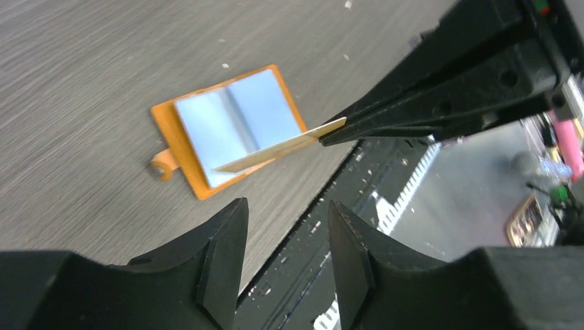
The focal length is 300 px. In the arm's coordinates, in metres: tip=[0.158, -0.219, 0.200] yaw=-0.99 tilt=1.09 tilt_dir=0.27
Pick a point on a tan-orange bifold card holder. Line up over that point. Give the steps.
Tan-orange bifold card holder: pixel (181, 156)
Spot straight below the gripper: (199, 204)
Gap right in the image ≈ -0.021 m
Gap up in the image ≈ 0.048 m
Image right, in the arm's axes = (cos(yaw), sin(yaw)) = (cos(-0.99), sin(-0.99)) = (0.549, -0.836)
Image up, in the arm's axes = (-sin(yaw), cos(yaw)) = (0.836, 0.549)
Move = gap right * image right + gap up * image up = -0.021 * (0.549, -0.836) + 0.048 * (0.836, 0.549) = (0.029, 0.044) m
Goal = tip + move = (0.158, -0.219) + (0.029, 0.044) = (0.187, -0.175) m
Distance to move = sqrt(0.029^2 + 0.044^2) = 0.053 m
Already lined up (within 0.02 m)? 0.053 >= 0.02, so no
